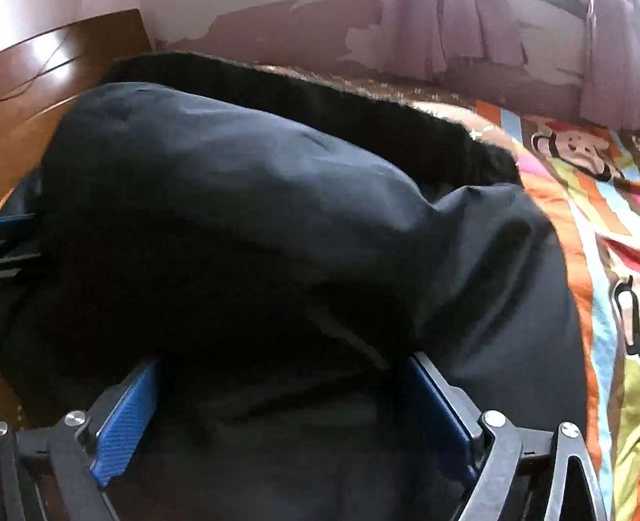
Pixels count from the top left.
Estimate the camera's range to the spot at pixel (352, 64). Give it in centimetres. 92.7 cm
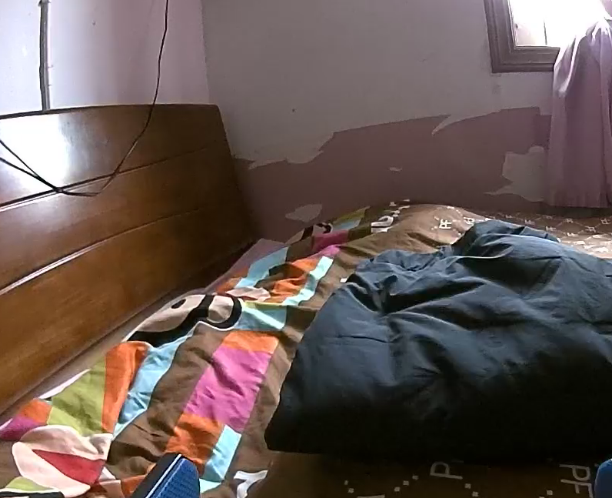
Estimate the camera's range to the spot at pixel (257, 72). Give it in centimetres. 148.6 cm
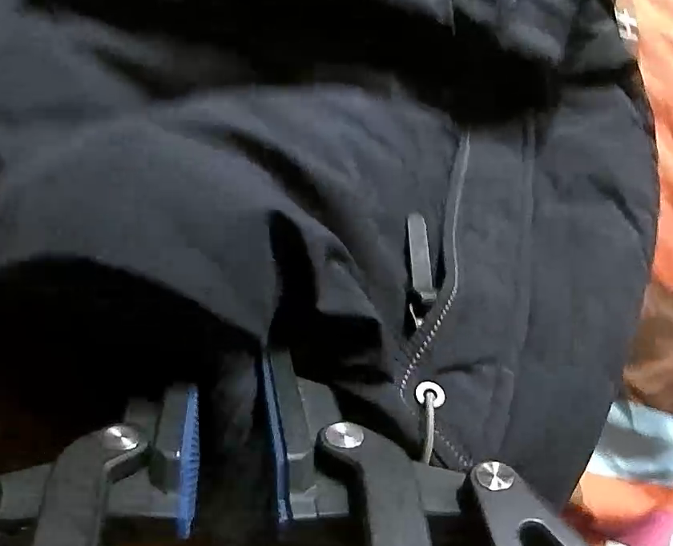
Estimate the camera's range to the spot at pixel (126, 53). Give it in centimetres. 25.9 cm
